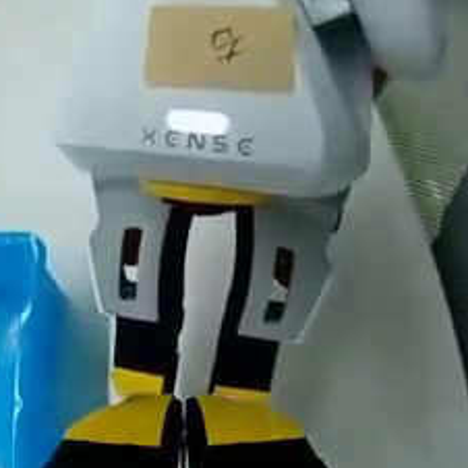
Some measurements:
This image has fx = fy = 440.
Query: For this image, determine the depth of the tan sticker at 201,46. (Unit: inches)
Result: ~2.7 inches.
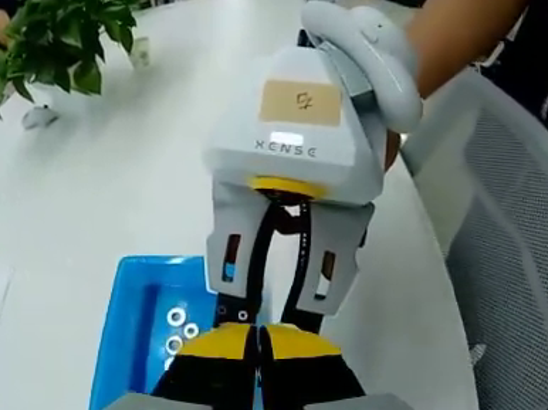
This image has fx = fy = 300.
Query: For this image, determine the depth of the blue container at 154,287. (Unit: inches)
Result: ~11.6 inches.
